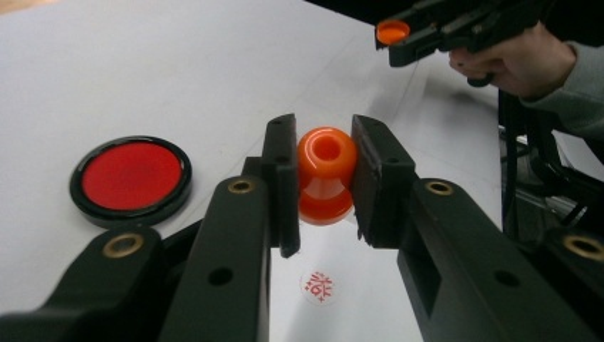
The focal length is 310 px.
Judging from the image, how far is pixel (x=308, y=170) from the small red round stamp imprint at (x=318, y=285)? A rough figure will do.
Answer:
11cm
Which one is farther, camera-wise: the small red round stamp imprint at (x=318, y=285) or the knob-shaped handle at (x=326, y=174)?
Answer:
The small red round stamp imprint
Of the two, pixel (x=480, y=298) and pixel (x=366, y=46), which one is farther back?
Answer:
Pixel (x=366, y=46)
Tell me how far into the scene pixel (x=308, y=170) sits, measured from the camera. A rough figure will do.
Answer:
9cm
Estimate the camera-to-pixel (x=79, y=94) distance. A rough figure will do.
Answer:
25cm
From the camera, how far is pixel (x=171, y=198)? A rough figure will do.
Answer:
19cm
